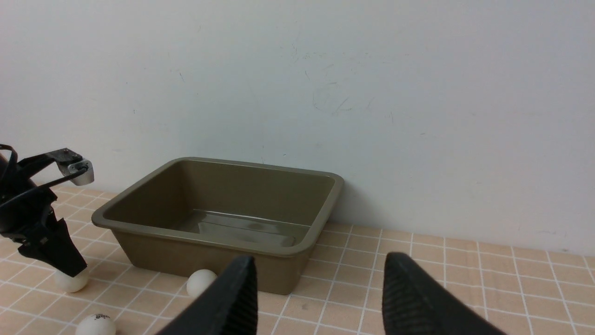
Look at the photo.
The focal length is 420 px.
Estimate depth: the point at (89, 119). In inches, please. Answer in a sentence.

The z-distance from the camera to the point at (89, 119) is 30.4 in.

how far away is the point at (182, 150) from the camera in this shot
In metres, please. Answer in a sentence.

The z-distance from the camera to the point at (182, 150) is 0.745 m.

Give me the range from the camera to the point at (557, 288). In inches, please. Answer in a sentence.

The point at (557, 288) is at a depth of 22.0 in.

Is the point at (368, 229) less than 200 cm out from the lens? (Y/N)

Y.

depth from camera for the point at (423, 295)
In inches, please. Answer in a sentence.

Along the camera's viewing axis, the point at (423, 295) is 3.5 in out.

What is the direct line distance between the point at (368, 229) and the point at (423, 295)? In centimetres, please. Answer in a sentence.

The point at (368, 229) and the point at (423, 295) are 61.7 cm apart.

